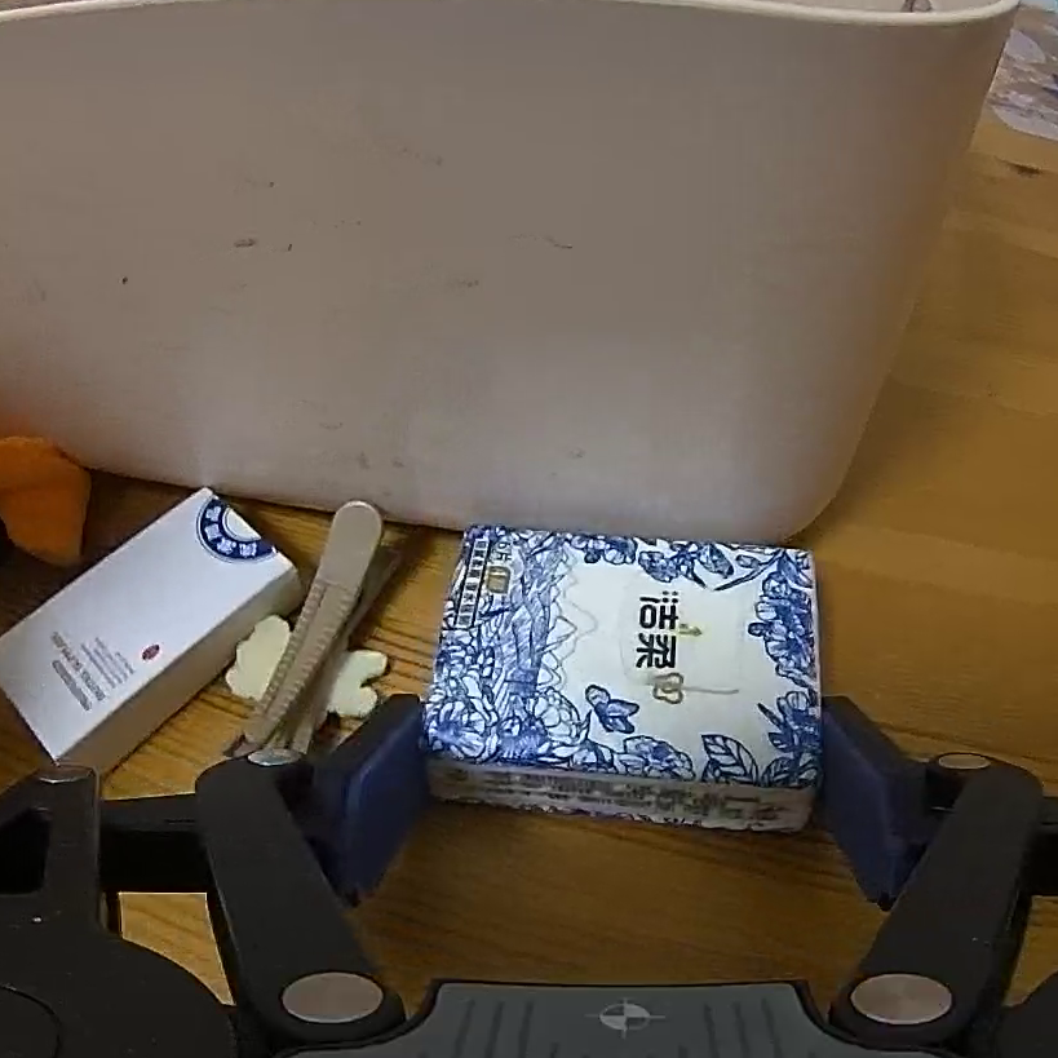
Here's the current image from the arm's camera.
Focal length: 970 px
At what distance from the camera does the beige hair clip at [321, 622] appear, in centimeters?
16.6
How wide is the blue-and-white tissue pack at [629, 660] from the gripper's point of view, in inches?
2.2
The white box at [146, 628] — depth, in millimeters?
157
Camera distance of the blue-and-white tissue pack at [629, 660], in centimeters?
13.9
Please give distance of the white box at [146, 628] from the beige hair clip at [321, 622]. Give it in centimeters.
3.2
